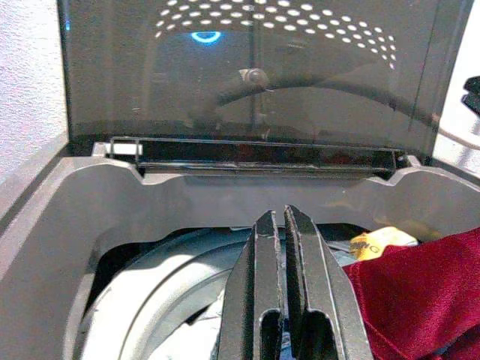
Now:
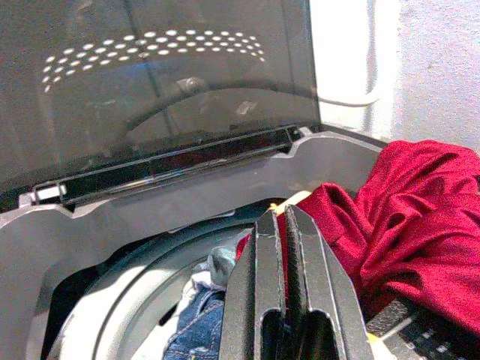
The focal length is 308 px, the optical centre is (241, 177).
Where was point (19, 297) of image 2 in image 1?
[70, 255]
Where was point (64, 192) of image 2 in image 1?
[140, 152]
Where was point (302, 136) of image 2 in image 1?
[409, 165]
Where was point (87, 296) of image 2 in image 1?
[127, 271]
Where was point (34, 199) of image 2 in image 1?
[108, 151]
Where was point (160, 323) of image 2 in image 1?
[187, 322]
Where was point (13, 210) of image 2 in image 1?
[85, 157]
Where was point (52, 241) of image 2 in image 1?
[115, 202]
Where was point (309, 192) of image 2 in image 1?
[398, 230]
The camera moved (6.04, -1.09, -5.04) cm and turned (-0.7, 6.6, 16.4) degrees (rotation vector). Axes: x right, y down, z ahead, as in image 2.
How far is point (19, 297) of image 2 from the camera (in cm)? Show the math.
In image 1: (70, 255)
Lens distortion: small
Without the rotation = (70, 255) rotated by (0.7, -6.6, -16.4) degrees = (53, 310)
Parallax in x = 53 − 19 = 34 px
Pixels from centre = 53 − 241 = -188 px
Depth = (focal length × move right − pixels from centre × move ahead) / parallax = (308 × 6.04 − (-188) × (-5.04)) / 34 = (1860.32 − 947.52) / 34 = 912.8 / 34 = 26.8 cm
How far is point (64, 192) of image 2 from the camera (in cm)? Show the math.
In image 1: (140, 152)
Lens distortion: small
Without the rotation = (140, 152) rotated by (0.7, -6.6, -16.4) degrees = (96, 183)
Parallax in x = 96 − 64 = 32 px
Pixels from centre = 96 − 241 = -145 px
Depth = (focal length × move right − pixels from centre × move ahead) / parallax = (308 × 6.04 − (-145) × (-5.04)) / 32 = (1860.32 − 730.8) / 32 = 1129.52 / 32 = 35.3 cm
